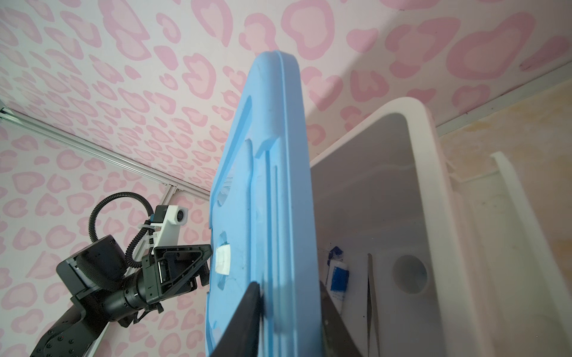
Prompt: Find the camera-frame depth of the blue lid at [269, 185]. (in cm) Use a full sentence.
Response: Measured from the camera, the blue lid at [269, 185] is 9.5 cm away.

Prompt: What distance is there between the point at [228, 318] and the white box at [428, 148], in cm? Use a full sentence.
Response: Measured point to point, the point at [228, 318] and the white box at [428, 148] are 18.7 cm apart.

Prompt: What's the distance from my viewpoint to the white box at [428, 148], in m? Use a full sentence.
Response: The camera is separated from the white box at [428, 148] by 0.125 m.

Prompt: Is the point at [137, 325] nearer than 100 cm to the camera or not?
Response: Yes

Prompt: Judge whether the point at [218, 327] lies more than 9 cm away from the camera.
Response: Yes

